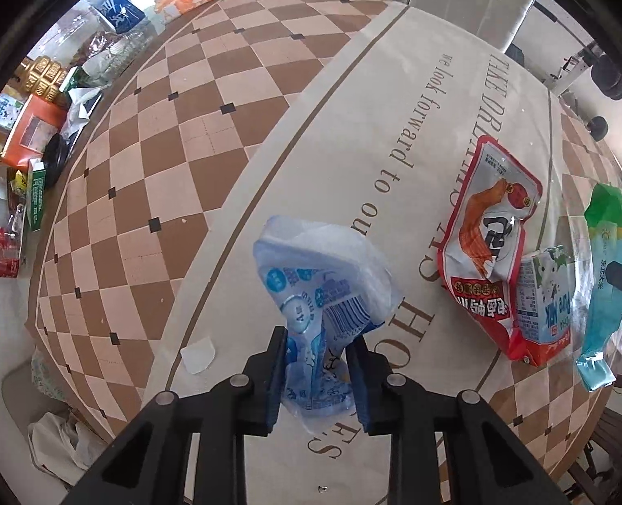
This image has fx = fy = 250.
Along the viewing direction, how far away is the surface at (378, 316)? ~0.089 metres.
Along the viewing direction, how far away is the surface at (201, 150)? ~0.192 metres.
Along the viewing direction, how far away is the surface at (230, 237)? ~0.178 metres.
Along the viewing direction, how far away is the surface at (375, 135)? ~0.180 metres.
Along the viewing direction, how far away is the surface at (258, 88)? ~0.197 metres.
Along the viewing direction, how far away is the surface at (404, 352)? ~0.157 metres.
